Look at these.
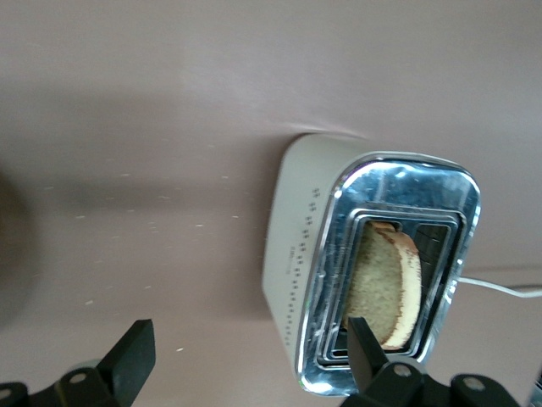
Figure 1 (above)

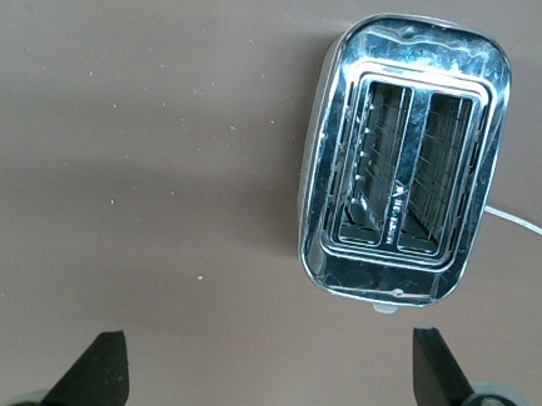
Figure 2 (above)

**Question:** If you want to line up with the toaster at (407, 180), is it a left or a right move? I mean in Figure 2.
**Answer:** right

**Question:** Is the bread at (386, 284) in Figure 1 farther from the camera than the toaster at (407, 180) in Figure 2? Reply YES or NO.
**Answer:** NO

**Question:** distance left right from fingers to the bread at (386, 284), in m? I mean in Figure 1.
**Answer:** right by 0.103 m

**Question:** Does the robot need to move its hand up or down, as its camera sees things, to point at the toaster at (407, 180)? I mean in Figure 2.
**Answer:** up

